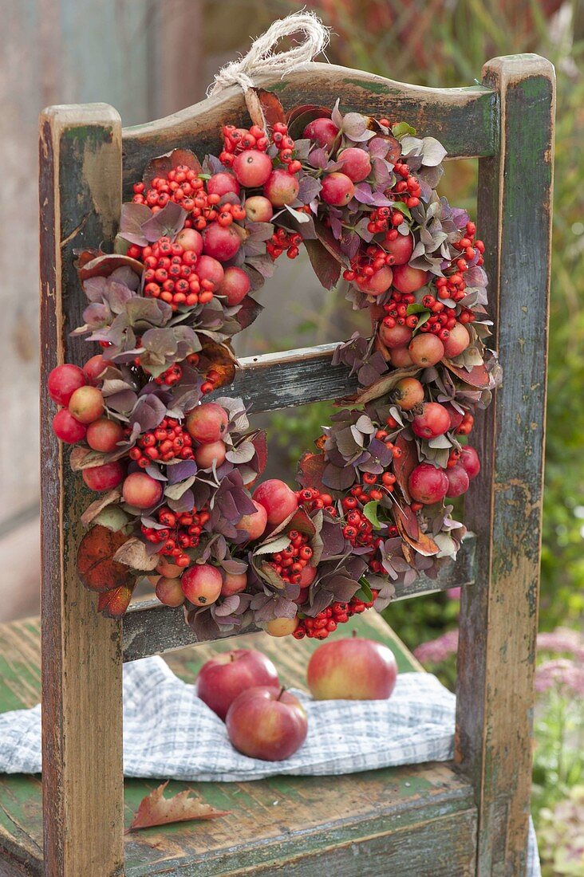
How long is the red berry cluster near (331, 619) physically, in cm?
About 6.3 centimetres, I think.
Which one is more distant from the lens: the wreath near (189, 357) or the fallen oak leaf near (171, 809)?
It would be the fallen oak leaf.
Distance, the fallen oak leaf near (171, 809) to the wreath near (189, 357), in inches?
It's about 14.4 inches.
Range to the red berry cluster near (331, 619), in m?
I'd say 1.168 metres.
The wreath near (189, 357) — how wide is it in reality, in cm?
Around 34.7 centimetres, I'd say.
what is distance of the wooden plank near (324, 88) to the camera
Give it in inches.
44.3 inches.
